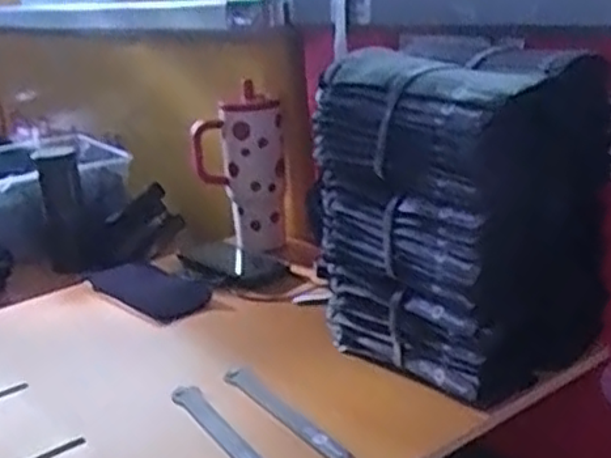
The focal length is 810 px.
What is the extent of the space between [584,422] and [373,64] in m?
0.571

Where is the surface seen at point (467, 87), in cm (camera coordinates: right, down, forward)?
(15.0, -13.1, 75.0)

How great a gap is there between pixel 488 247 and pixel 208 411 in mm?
309

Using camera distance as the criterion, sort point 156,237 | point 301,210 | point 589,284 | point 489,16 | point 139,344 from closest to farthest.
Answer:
point 589,284 → point 139,344 → point 489,16 → point 301,210 → point 156,237

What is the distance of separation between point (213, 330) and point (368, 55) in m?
0.388

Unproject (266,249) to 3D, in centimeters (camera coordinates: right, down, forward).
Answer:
(-6.1, 3.2, 126.7)

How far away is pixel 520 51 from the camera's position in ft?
2.976

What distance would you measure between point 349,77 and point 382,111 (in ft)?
0.320

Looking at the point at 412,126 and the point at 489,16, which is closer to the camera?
the point at 412,126

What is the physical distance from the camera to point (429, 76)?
78.1 cm

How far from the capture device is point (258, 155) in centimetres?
131.0

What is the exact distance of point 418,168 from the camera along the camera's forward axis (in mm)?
777

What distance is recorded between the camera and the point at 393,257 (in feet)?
2.608

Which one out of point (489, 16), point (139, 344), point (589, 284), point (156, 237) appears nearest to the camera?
point (589, 284)

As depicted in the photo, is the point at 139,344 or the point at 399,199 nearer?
the point at 399,199

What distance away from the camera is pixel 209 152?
129.5 cm

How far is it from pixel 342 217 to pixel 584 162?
251 mm

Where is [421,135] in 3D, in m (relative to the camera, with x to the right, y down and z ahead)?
(0.110, -0.088, 0.766)

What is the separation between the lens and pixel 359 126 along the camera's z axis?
82.7cm

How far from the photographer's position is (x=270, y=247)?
1280mm

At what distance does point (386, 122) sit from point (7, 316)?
669 millimetres

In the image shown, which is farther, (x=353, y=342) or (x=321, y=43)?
(x=321, y=43)

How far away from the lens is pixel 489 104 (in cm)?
71.8
